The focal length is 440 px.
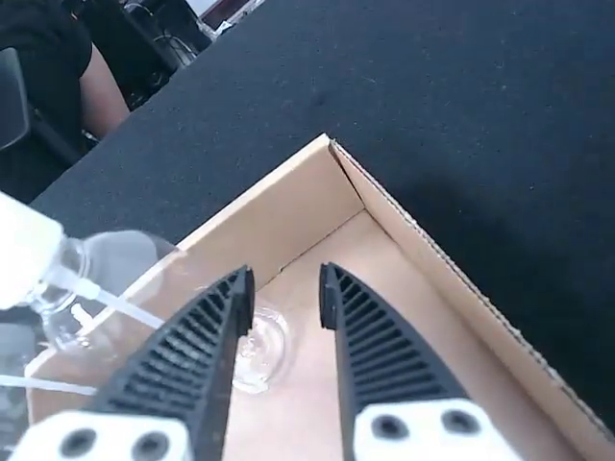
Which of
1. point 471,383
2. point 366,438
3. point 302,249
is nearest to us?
point 366,438

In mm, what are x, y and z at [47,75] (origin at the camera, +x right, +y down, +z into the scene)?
(-475, -279, 819)

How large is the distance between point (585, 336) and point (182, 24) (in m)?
1.134

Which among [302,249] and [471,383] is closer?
[471,383]

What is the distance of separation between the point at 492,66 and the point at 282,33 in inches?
4.96

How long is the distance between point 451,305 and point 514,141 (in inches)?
2.97

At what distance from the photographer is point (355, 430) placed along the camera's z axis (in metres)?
0.077

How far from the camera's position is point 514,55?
0.196m

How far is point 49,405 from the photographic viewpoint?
0.163m

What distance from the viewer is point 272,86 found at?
0.252 m

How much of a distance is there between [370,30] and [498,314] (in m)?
0.181

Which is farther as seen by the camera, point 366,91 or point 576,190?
point 366,91

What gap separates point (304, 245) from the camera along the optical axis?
0.188 m

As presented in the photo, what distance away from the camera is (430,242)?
0.402 ft

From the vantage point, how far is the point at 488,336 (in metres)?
0.136

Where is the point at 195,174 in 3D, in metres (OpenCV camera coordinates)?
(-0.061, -0.029, 0.250)

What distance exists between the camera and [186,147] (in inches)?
10.31
